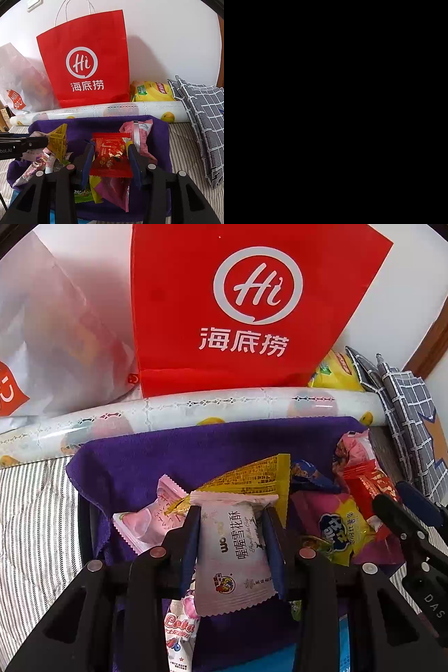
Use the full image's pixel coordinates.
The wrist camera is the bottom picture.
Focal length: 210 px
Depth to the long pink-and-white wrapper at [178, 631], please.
10.4 centimetres
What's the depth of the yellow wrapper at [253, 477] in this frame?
14.2 centimetres
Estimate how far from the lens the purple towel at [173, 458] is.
20.1 centimetres
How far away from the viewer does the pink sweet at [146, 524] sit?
14.9 centimetres
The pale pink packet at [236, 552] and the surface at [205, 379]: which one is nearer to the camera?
The pale pink packet at [236, 552]
